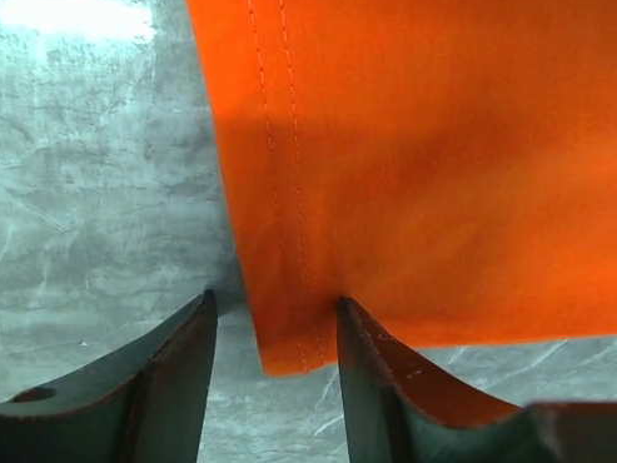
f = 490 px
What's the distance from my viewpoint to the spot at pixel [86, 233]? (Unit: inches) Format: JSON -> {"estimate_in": 5.2}
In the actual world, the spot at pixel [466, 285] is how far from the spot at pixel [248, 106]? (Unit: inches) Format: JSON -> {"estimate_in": 3.2}
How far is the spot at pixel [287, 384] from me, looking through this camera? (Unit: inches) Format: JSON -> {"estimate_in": 6.9}
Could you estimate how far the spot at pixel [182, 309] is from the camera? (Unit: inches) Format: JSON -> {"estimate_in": 4.9}
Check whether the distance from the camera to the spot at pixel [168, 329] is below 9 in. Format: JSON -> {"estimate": true}
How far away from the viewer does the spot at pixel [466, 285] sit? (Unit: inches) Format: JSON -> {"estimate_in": 5.7}
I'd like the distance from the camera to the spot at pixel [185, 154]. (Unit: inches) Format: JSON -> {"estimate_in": 4.7}
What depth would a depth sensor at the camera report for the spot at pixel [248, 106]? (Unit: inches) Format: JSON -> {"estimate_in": 4.3}
